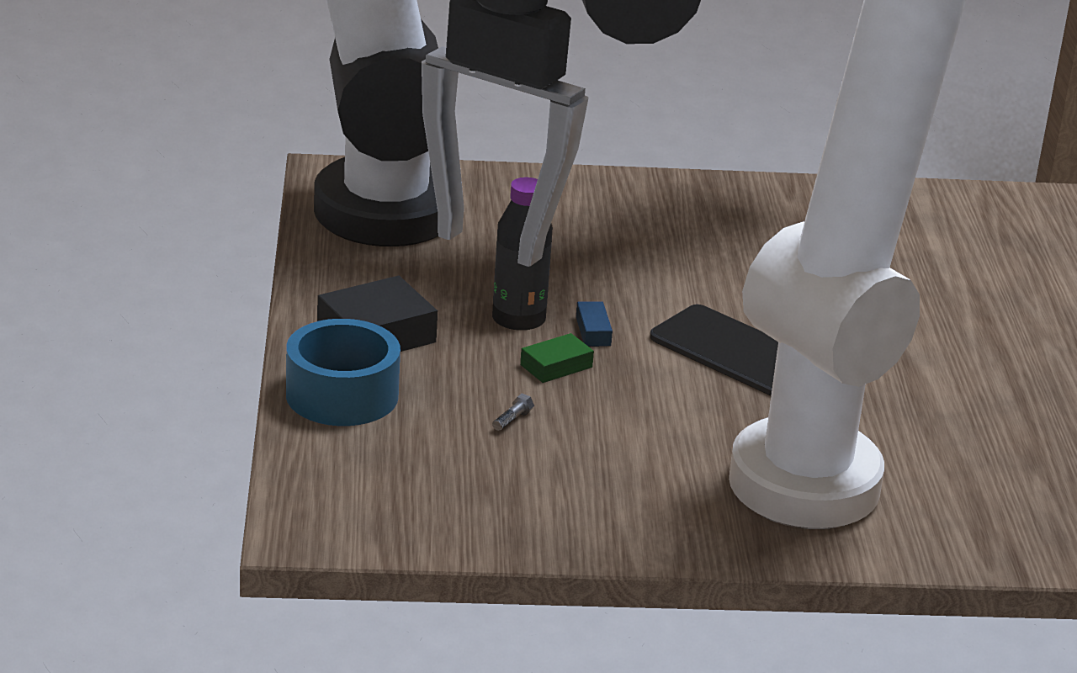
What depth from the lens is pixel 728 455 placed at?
6.523 feet

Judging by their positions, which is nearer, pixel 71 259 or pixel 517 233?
pixel 517 233

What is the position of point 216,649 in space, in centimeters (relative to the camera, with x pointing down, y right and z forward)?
(41.3, -42.4, 312.6)

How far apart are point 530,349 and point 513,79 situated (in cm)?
59.0

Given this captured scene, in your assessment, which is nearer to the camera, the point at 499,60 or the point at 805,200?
the point at 499,60

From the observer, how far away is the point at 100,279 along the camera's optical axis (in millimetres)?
3940

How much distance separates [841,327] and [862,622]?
1536 millimetres

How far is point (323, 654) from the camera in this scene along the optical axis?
3131 mm

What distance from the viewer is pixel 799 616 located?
3269mm

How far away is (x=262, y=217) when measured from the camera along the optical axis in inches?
163.89

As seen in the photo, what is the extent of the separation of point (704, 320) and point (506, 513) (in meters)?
0.356

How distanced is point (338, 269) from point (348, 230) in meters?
0.055

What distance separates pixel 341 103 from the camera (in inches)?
86.11

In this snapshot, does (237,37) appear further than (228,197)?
Yes

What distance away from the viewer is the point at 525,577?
71.95 inches

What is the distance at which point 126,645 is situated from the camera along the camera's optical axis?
10.242 feet

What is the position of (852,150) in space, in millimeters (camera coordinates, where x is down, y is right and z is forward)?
(-140, 236, 1780)
